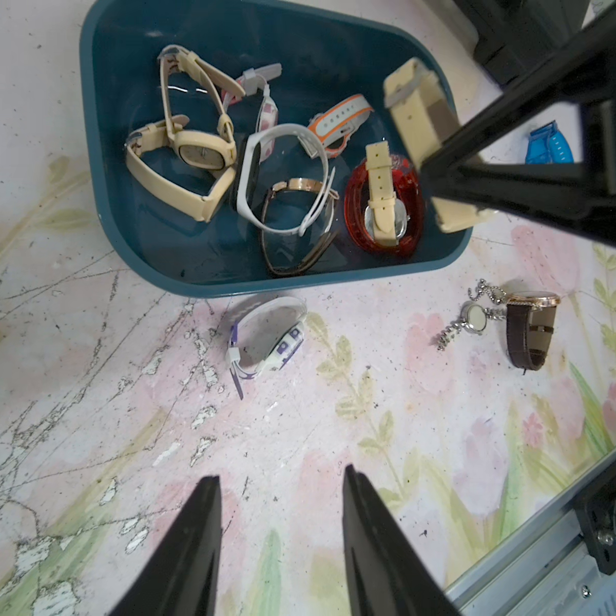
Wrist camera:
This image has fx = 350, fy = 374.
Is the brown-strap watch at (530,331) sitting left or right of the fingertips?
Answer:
right
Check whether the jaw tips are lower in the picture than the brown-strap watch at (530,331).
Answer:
yes
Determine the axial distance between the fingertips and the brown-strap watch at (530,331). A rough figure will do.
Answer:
23 cm
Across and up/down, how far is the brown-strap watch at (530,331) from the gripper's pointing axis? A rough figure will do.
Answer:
right by 25 cm and down by 9 cm
